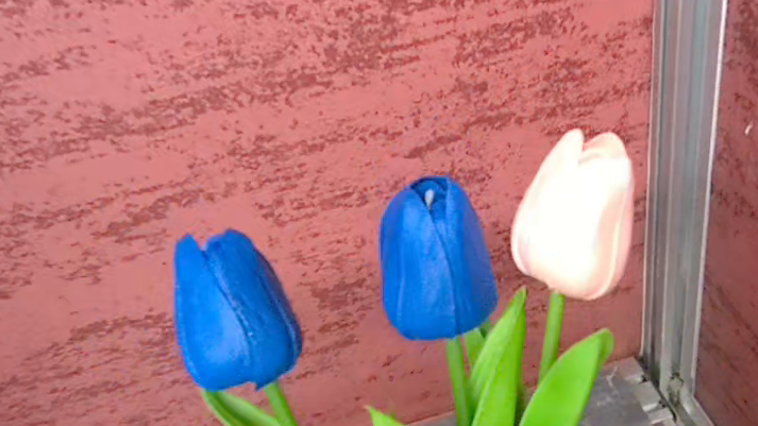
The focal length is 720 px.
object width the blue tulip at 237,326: 3 centimetres
